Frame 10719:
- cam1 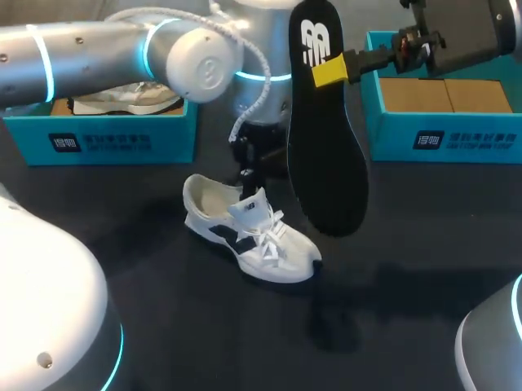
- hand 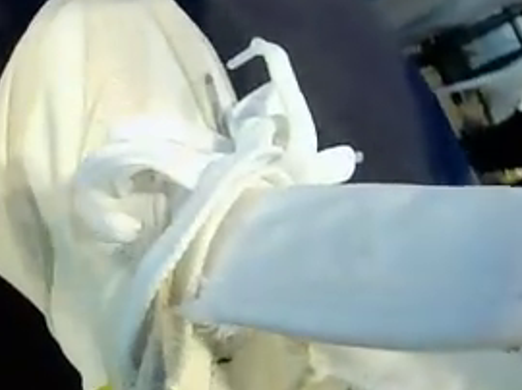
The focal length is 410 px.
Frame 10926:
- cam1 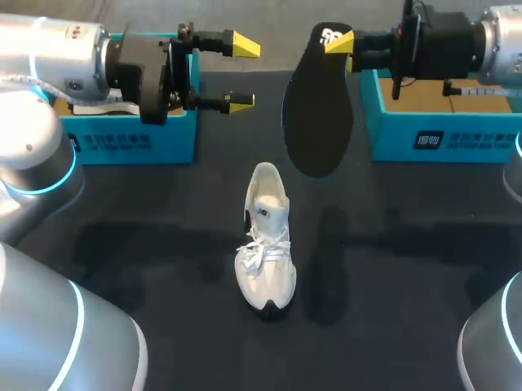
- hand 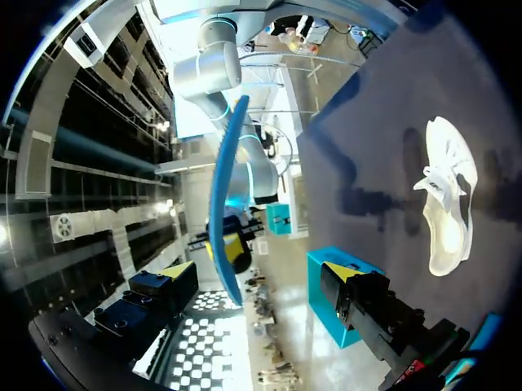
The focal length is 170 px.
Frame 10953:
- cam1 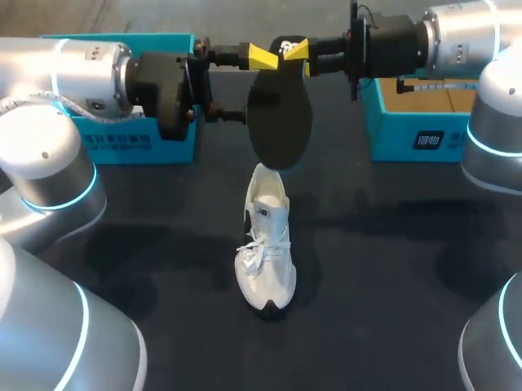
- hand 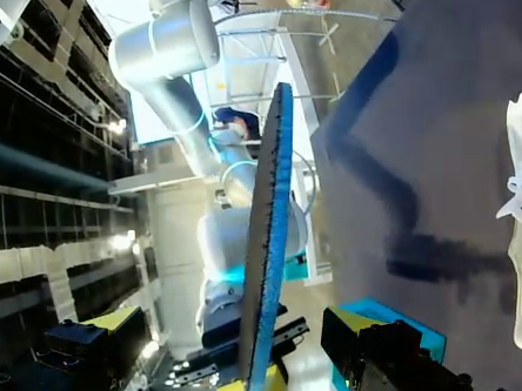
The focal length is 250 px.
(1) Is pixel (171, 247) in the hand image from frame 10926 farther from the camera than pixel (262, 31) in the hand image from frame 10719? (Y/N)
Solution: Y
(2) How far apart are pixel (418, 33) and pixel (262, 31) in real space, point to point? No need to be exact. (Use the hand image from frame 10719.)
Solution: 602 millimetres
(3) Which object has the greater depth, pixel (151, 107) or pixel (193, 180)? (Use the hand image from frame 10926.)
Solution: Pixel (193, 180)
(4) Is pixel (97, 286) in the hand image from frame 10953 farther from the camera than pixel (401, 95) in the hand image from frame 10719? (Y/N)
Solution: Y
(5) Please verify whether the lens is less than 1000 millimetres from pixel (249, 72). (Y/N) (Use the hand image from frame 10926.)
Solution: N
